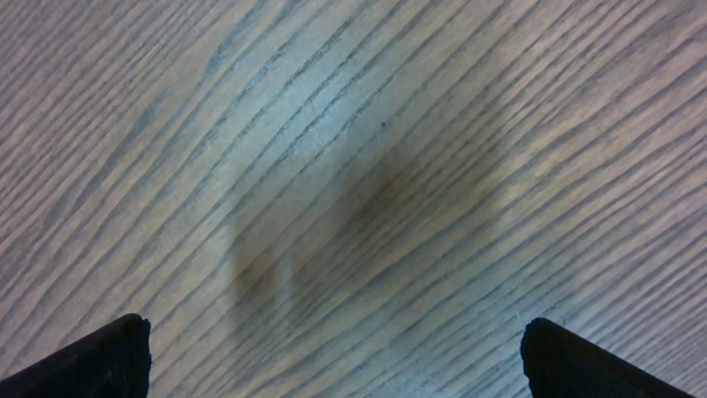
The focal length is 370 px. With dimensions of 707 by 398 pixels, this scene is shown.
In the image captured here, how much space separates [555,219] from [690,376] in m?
0.094

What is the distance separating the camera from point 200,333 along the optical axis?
0.563ft

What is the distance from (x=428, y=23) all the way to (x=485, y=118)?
45 millimetres

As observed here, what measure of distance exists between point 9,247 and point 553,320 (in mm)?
252

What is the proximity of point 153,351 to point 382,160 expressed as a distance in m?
0.141

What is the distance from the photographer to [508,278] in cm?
16.3

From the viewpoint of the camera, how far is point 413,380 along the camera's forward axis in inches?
6.71

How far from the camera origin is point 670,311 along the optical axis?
0.533 ft

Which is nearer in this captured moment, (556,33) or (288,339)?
(556,33)

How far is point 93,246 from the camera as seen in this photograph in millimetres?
168

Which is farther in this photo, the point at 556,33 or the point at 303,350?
the point at 303,350

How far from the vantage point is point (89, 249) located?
169mm

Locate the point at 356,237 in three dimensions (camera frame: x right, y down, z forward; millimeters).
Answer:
(1, 17, 163)

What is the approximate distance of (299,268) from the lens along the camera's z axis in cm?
16.6

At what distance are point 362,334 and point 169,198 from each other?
10.6 centimetres

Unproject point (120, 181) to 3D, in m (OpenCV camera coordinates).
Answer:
(-0.105, -0.008, 0.164)

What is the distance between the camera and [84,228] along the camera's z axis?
167 millimetres

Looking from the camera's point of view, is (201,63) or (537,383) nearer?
(537,383)

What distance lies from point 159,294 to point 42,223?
0.064 m

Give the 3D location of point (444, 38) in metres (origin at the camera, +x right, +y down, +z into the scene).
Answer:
(0.037, -0.066, 0.152)

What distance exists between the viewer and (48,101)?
0.161 m

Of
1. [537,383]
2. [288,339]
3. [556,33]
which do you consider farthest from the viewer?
[288,339]

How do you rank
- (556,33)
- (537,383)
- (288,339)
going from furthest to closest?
(288,339) → (556,33) → (537,383)
